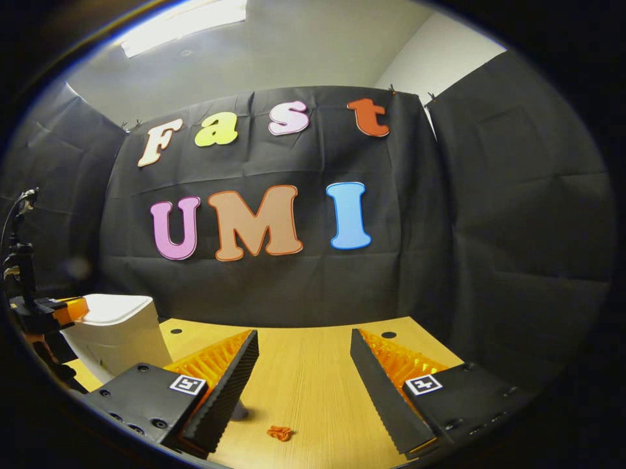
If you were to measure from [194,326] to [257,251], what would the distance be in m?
0.47

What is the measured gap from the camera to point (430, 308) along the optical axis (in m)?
0.75

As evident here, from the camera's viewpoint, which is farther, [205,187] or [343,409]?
[205,187]

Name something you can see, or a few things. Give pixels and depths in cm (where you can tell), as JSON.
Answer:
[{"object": "booth wall", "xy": [476, 228], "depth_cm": 65.1}, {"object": "garbage bin", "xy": [118, 338]}, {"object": "desktop", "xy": [307, 378], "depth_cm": 40.7}, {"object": "orange scrap", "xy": [280, 433]}]

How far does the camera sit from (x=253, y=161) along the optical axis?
84.3 cm

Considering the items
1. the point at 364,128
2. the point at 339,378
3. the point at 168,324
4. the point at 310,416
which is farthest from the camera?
the point at 364,128

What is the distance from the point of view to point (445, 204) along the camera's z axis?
0.79 metres

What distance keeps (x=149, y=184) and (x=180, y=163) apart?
0.633 feet

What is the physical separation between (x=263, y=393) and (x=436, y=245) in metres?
0.83

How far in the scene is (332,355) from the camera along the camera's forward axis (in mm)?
521

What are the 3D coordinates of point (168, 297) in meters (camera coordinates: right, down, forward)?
(-0.651, 0.306, 0.766)

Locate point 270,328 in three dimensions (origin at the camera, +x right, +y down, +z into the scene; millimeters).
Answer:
(-160, 409, 743)

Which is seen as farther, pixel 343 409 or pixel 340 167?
pixel 340 167

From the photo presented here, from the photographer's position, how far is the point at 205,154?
0.85m

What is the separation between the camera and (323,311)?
770mm

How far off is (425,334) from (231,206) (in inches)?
35.15

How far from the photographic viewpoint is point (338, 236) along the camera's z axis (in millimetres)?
803

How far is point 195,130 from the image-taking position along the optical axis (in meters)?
0.87
